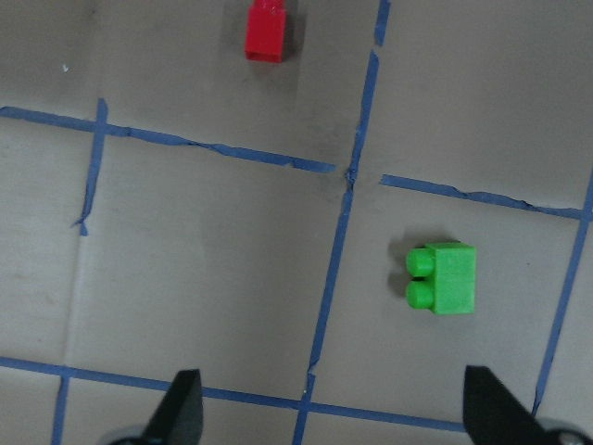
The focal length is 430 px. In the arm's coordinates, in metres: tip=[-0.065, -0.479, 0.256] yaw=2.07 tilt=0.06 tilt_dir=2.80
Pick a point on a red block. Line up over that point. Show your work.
Red block: pixel (264, 39)
Going straight down, the gripper lands at: (299, 263)
Offset right in the image ≈ -0.028 m
Offset up in the image ≈ 0.197 m
Image right, in the arm's axes = (cos(yaw), sin(yaw)) = (cos(2.07), sin(2.07)) = (-0.479, 0.878)
Image up, in the arm's axes = (-sin(yaw), cos(yaw)) = (-0.878, -0.479)
Move = offset right × image right + offset up × image up = -0.028 × (-0.479, 0.878) + 0.197 × (-0.878, -0.479) = (-0.160, -0.119) m
Goal = tip + move = (-0.065, -0.479) + (-0.160, -0.119) = (-0.225, -0.598) m
Length of the move = √((-0.160)² + (-0.119)²) = 0.199 m
Already lined up (within 0.02 m)? 0.199 ≥ 0.02, so no
